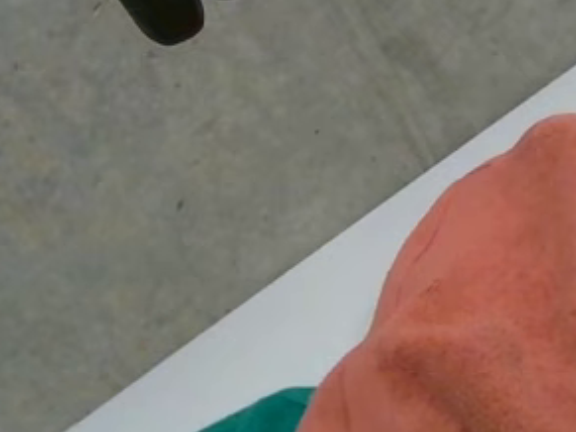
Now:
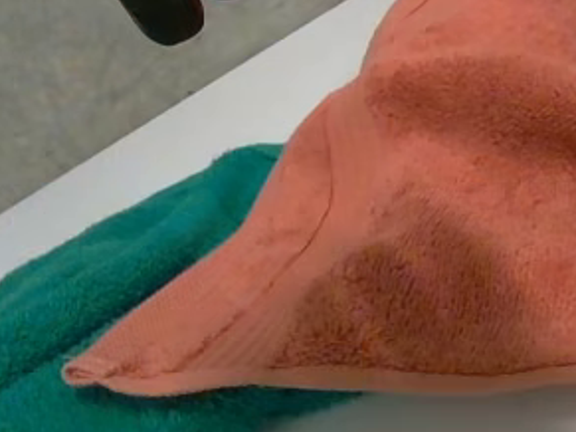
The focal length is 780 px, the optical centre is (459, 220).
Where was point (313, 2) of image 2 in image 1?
[335, 221]
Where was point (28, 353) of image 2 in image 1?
out of view
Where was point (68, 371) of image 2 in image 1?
out of view
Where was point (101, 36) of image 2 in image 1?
[150, 271]
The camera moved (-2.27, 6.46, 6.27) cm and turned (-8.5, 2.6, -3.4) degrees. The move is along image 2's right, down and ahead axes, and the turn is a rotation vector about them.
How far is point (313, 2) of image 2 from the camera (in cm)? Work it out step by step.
Same point in image 1: (335, 221)
Lens distortion: small
Without the rotation = (335, 221) rotated by (8.5, -2.6, 3.4) degrees = (300, 95)
Parallax in y = 95 - 2 = 93 px
Pixels from centre = 95 - 220 = -125 px
Depth = (focal length * move down - pixels from centre * move ahead) / parallax = (780 * 6.46 - (-125) * 6.27) / 93 = (5038.8 - (-783.75)) / 93 = 5822.55 / 93 = 62.6 cm
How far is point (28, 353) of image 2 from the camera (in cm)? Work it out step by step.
Same point in image 1: out of view, so can't triangulate
Depth: about 26.2 cm
